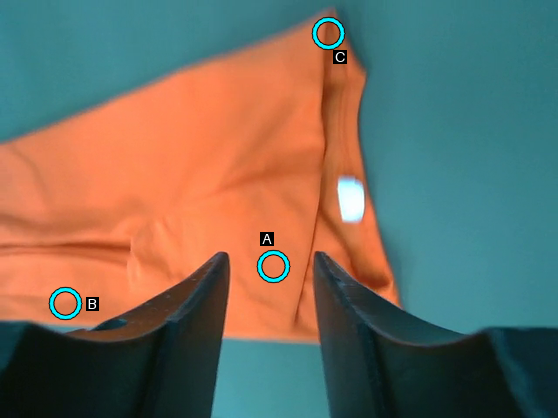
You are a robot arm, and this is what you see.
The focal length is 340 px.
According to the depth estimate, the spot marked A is 26.2 cm from the camera.
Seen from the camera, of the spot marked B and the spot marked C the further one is the spot marked B.
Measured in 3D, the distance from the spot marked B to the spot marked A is 29.5 cm.
